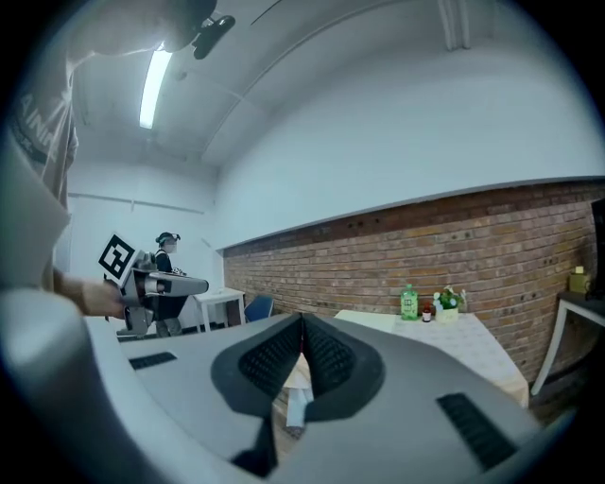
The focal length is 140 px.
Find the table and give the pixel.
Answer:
[482, 349]

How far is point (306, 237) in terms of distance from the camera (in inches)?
48.85

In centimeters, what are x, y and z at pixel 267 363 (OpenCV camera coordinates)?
(-2.2, 7.4, 7.0)

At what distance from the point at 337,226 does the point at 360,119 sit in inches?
33.43

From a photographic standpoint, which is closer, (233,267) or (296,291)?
(296,291)

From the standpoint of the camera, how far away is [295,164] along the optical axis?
47.02 inches

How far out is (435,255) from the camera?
0.649m

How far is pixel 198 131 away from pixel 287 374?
298.1cm

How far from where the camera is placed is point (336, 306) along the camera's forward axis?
1.017 metres

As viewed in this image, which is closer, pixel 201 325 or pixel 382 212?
pixel 382 212

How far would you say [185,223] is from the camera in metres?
2.085

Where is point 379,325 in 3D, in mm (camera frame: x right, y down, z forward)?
(398, 438, 633)

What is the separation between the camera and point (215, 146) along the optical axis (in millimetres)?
2002

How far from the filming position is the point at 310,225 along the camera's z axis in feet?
4.026

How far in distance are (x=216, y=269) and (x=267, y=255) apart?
1463mm

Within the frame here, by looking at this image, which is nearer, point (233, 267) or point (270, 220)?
point (270, 220)

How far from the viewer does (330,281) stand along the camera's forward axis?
3.498 ft

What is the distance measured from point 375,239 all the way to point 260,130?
210.0cm
